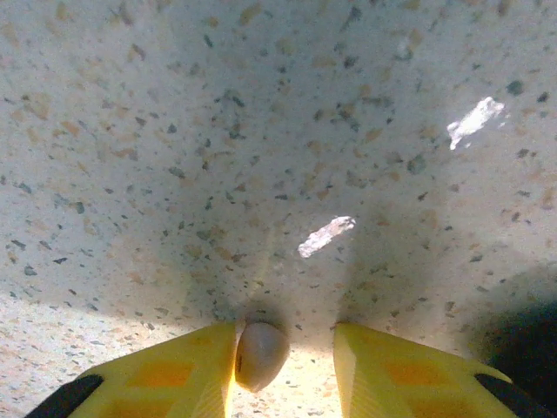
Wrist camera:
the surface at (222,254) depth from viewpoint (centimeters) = 7.8
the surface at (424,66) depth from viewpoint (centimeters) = 5.0
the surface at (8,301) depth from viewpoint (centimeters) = 9.9
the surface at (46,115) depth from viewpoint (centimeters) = 6.2
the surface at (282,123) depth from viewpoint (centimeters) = 5.8
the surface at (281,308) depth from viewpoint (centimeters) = 8.8
